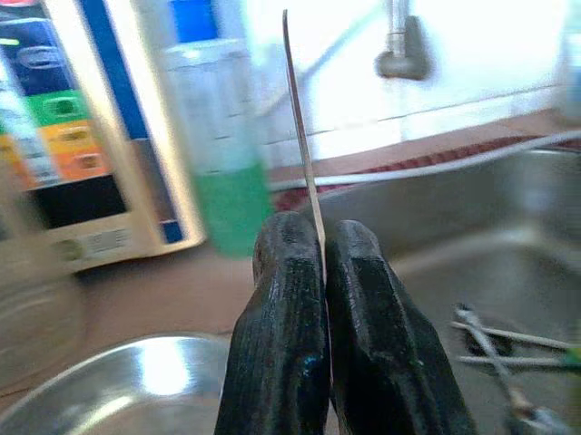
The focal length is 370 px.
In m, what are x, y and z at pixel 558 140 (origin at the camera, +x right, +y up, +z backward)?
(0.339, 0.100, -0.469)

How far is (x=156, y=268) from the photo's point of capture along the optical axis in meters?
0.32

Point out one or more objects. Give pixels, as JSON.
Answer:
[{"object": "thin metal utensil", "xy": [304, 154]}]

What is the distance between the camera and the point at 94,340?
25.5 centimetres

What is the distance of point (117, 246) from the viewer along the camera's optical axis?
0.29 m

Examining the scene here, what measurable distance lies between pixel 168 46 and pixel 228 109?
0.06 meters

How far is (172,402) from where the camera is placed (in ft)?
0.67

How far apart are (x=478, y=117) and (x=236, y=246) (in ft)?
1.46

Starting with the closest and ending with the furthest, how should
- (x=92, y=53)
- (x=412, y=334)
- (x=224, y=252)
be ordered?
(x=412, y=334) < (x=92, y=53) < (x=224, y=252)

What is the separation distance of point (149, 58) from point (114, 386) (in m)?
0.21

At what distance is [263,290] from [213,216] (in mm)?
242

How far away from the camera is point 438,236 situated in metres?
0.51

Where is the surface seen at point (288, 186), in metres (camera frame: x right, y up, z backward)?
(-0.008, 0.037, -0.428)

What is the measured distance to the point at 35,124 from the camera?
236 millimetres

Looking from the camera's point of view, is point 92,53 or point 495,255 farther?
point 495,255

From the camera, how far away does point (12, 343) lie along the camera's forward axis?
23.2cm

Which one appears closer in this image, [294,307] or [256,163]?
[294,307]

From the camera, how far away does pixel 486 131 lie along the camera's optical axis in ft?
1.73
